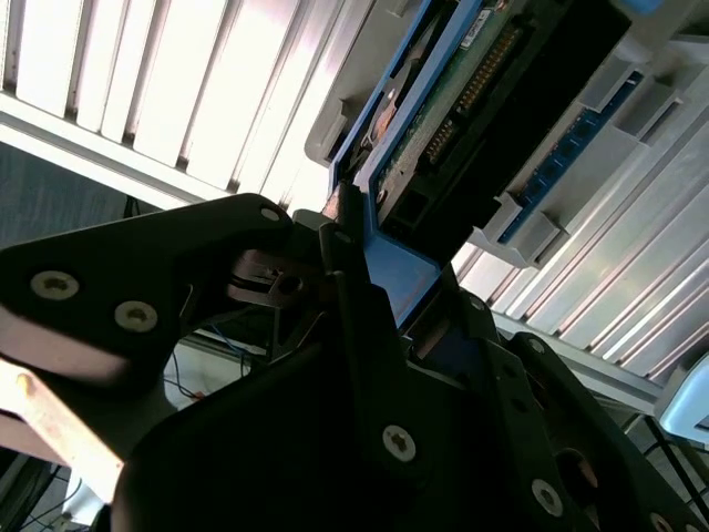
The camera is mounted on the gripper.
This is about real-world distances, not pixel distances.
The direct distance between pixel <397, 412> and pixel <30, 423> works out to 0.059 m.
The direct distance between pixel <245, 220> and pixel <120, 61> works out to 0.256 m.
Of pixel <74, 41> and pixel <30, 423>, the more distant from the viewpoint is pixel <74, 41>.
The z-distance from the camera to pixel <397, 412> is 0.070 m.
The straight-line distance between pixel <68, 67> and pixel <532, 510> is 0.352 m.
